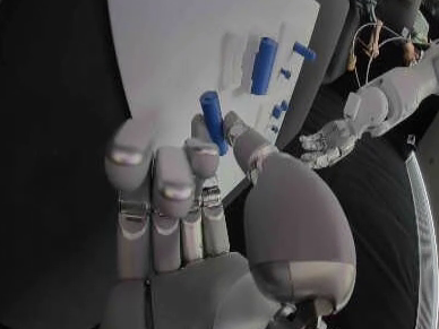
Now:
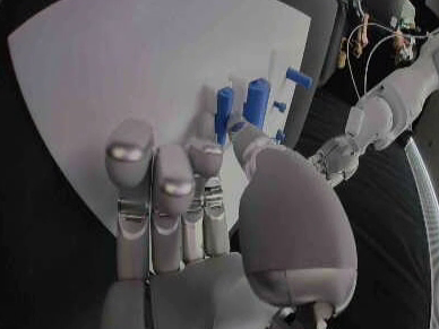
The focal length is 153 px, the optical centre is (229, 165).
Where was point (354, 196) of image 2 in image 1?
[353, 196]
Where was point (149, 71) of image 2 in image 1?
[191, 6]
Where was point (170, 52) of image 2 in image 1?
out of view
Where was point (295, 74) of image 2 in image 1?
[303, 49]
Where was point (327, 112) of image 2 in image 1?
[333, 110]
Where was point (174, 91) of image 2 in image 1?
[205, 27]
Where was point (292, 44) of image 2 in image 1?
[300, 24]
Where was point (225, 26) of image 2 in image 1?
out of view
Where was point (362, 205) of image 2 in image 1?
[358, 203]
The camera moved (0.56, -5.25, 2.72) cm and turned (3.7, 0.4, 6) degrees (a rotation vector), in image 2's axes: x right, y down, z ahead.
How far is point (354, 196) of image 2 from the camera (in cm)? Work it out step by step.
Match in image 1: (353, 196)
Lens distortion: too large to triangulate
Depth by eye ≈ 97.8 cm
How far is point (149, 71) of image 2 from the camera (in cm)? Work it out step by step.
Match in image 1: (191, 6)
Lens distortion: too large to triangulate
Depth by eye ≈ 8.4 cm
